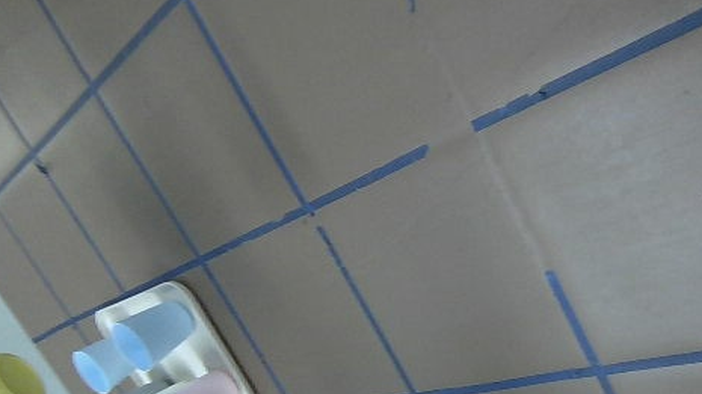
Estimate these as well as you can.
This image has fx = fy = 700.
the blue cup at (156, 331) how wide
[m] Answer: Around 0.065 m.
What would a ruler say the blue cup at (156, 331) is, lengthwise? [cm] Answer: Around 9.7 cm.
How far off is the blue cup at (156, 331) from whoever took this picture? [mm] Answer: Around 930 mm.
